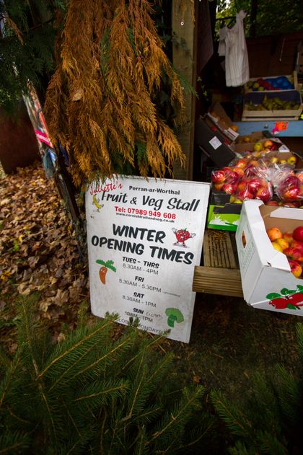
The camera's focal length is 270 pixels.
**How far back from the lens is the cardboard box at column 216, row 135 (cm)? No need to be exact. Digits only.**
161

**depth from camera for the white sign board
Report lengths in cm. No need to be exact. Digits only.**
120

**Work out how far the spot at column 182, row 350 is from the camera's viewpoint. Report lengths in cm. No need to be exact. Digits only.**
127

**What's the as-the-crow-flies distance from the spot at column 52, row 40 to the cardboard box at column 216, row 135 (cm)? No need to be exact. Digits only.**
98

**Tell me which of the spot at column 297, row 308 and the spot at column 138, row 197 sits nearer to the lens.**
spot at column 297, row 308

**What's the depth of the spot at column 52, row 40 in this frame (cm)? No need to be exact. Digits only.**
96

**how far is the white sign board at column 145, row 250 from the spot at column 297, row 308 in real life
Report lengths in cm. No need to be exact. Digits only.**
61

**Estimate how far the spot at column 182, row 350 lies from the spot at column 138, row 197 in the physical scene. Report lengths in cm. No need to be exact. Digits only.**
74

